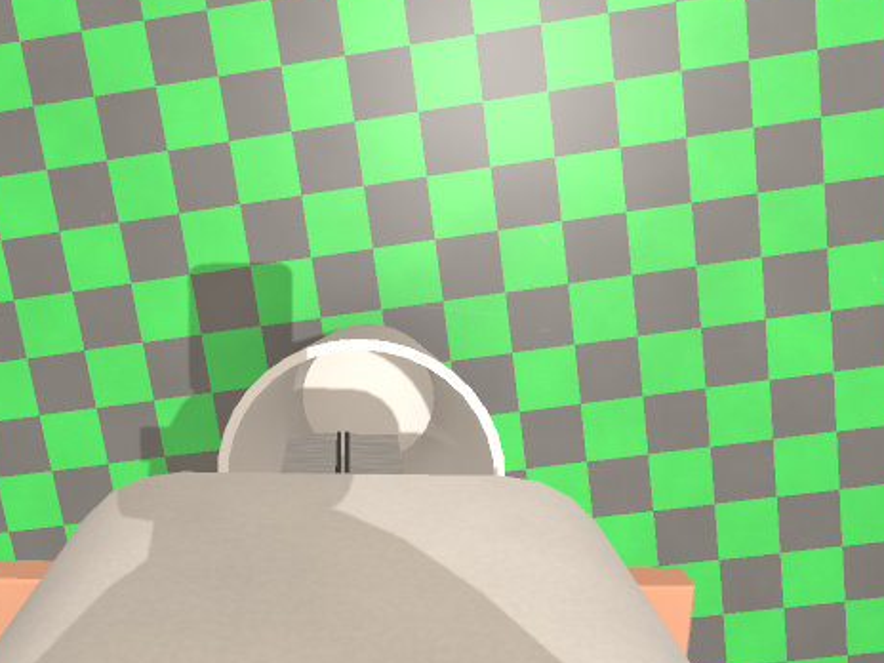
Question: Specify the displacement of the fingertips to the spot at (841, 564), resolved along the gripper's left-right, up-down and forward-back axes.
Answer: 19.8 cm to the right; 9.5 cm down; 11.8 cm forward

Question: Give the straight-line distance between the spot at (279, 193) and the tool tip.
Answer: approx. 14.7 cm

